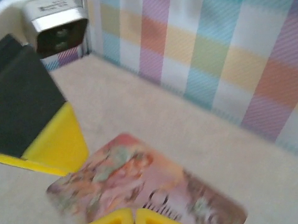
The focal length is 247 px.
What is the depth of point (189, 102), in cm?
66.9
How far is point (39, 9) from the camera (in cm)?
16.6
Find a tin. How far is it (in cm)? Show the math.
Pixel: (146, 189)
Opposite edges: (56, 180), (219, 191)
Span in pixels = sqrt((219 - 56)^2 + (191 - 180)^2) = 163 px
Physical span: about 24.7 cm
Depth = focal length * physical span / span in pixels = 247 * 24.7 / 163 = 37.4 cm
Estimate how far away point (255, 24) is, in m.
0.49
